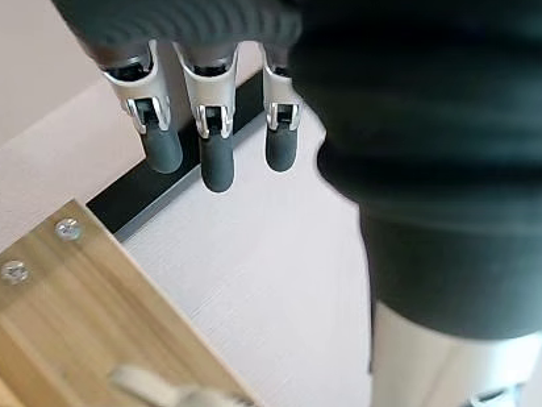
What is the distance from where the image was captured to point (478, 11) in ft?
0.13

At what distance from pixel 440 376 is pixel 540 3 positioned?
0.05 metres

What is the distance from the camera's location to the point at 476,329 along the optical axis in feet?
0.20

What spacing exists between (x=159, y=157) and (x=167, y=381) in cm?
9.7

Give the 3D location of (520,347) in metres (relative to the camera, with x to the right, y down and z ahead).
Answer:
(0.041, 0.024, 0.067)

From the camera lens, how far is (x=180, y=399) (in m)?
0.14

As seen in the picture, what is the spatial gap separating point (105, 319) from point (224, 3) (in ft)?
0.44

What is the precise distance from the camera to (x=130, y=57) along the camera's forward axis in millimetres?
106

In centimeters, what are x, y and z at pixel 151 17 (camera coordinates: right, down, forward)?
(-2.0, -3.1, 6.9)

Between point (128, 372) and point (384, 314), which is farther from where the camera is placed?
point (128, 372)

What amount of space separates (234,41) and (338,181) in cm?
3.7

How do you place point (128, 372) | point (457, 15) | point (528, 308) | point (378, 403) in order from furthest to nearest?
point (128, 372), point (378, 403), point (528, 308), point (457, 15)

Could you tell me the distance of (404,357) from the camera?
65 millimetres

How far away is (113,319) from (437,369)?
13.0cm

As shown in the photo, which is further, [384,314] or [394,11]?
[384,314]

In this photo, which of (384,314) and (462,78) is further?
(384,314)

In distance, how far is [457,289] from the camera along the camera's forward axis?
0.06 meters

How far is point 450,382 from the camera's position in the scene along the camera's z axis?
62 millimetres

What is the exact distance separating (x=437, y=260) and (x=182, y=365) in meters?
0.12

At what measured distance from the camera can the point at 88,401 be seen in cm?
14.3

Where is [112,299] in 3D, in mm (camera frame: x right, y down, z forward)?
(-65, 39, 157)

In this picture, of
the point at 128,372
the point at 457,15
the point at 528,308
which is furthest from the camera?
the point at 128,372

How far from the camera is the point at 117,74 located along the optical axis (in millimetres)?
124
